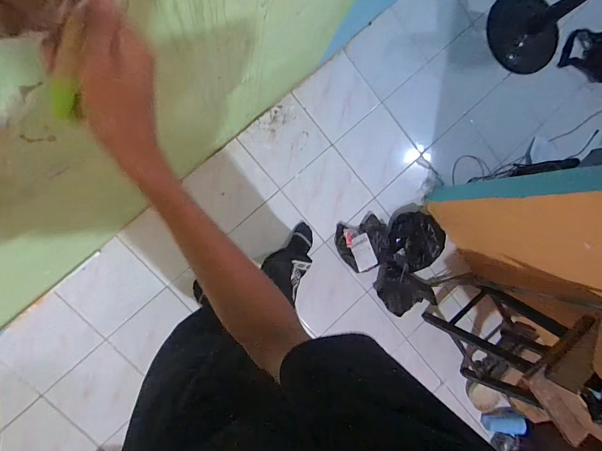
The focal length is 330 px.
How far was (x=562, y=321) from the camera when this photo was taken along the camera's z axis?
113.8cm

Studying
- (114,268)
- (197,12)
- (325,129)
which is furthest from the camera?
(325,129)

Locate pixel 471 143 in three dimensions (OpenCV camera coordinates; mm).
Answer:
(793, -382, 1528)

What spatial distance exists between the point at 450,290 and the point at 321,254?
598 mm

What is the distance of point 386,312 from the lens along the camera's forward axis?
1439 mm

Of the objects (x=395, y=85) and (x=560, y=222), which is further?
(x=395, y=85)

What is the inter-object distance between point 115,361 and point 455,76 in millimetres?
1861

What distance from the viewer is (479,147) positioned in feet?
5.066

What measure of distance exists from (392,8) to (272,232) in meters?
1.123

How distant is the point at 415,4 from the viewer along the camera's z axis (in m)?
1.467

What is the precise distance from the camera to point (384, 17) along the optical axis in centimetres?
146.1

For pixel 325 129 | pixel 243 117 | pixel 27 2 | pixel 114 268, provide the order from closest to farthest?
1. pixel 27 2
2. pixel 243 117
3. pixel 114 268
4. pixel 325 129

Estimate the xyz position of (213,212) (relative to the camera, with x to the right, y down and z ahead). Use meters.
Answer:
(-0.345, -0.050, 1.291)

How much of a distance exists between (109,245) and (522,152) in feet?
6.068

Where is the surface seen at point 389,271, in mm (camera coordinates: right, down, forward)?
(387, 200, 1437)

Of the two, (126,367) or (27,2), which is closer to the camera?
(27,2)

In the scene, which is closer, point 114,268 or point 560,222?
point 560,222

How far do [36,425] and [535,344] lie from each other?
1.973m

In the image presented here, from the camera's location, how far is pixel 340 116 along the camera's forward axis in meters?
1.398

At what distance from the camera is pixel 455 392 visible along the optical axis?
5.003ft

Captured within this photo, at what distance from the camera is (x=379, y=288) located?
1447 mm

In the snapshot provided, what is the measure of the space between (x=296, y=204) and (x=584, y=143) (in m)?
1.519

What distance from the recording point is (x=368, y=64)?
5.016 ft
